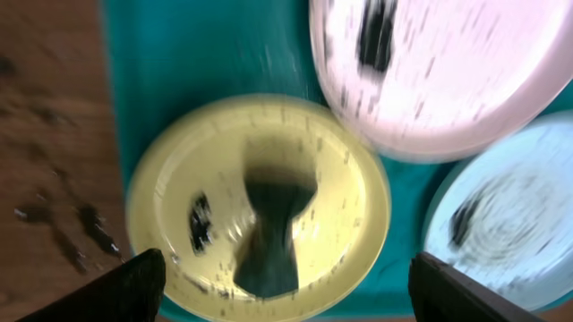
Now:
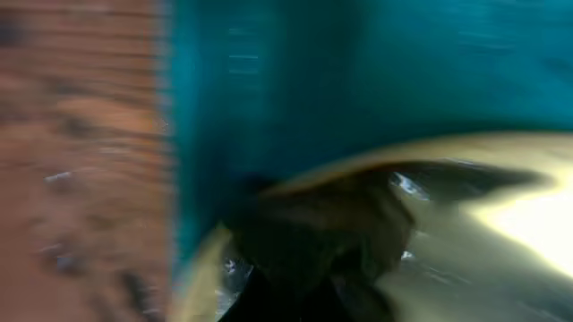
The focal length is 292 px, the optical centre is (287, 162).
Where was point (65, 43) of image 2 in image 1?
[46, 66]
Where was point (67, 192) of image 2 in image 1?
[43, 154]
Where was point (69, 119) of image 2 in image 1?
[47, 107]
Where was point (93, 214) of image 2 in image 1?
[62, 165]
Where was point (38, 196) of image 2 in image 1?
[20, 160]
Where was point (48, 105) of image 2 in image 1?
[33, 101]
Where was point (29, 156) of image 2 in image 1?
[16, 134]
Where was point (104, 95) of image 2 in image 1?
[70, 91]
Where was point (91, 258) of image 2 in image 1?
[60, 198]
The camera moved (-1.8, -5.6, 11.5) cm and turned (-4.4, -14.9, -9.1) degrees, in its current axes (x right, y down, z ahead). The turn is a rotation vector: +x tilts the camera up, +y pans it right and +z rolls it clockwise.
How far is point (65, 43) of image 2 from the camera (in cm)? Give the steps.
Match in image 1: (46, 66)
Lens distortion: small
Corrected for the turn = (46, 66) rotated by (4.4, 14.9, 9.1) degrees = (165, 30)
Parallax in x = 165 - 65 = 100 px
Pixels from centre = 165 - 287 = -122 px
Depth = (focal length × move right - pixels from centre × move ahead) / parallax = (292 × (-1.8) - (-122) × 11.5) / 100 = (-525.6 - (-1403)) / 100 = 877.4 / 100 = 8.8 cm
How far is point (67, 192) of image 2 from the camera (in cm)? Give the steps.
Match in image 1: (43, 154)
Lens distortion: small
Corrected for the turn = (43, 154) rotated by (4.4, 14.9, 9.1) degrees = (154, 107)
Parallax in x = 154 - 67 = 87 px
Pixels from centre = 154 - 287 = -133 px
Depth = (focal length × move right - pixels from centre × move ahead) / parallax = (292 × (-1.8) - (-133) × 11.5) / 87 = (-525.6 - (-1529.5)) / 87 = 1003.9 / 87 = 11.5 cm
